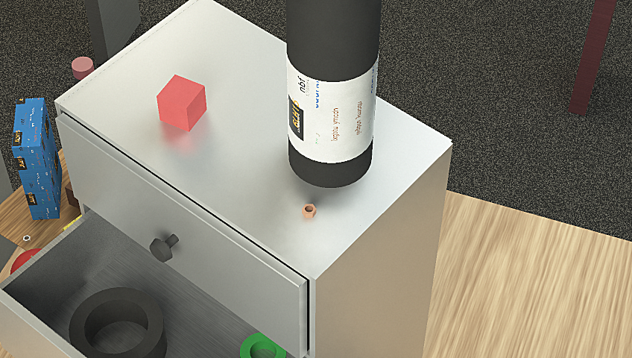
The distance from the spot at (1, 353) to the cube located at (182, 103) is 0.6 m.
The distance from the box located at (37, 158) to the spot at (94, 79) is 0.4 m.
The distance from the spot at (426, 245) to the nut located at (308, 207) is 0.2 m.
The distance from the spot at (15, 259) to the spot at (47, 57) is 1.5 m.
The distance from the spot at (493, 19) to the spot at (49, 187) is 1.9 m.
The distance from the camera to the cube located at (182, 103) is 1.2 m.
